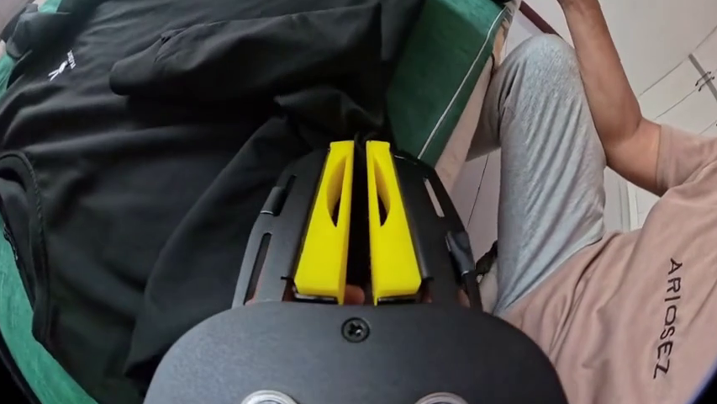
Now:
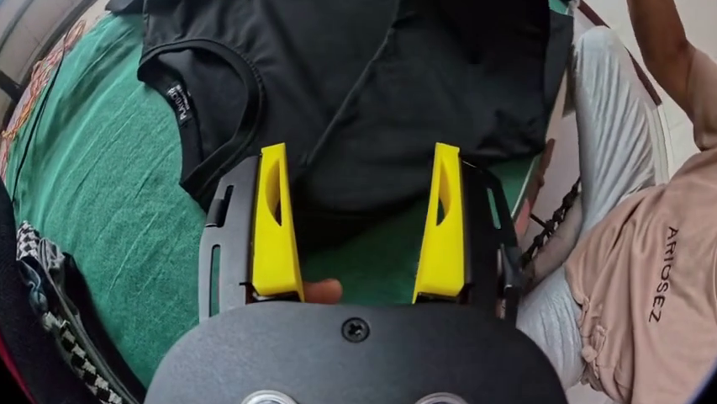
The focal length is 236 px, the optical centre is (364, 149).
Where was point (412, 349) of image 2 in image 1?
on the gripper
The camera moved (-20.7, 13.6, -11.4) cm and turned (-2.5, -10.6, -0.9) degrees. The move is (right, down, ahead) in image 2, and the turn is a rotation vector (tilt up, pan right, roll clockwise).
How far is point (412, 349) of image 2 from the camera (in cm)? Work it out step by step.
In image 1: it moves with the camera, so can't triangulate
Estimated depth: about 4.2 cm
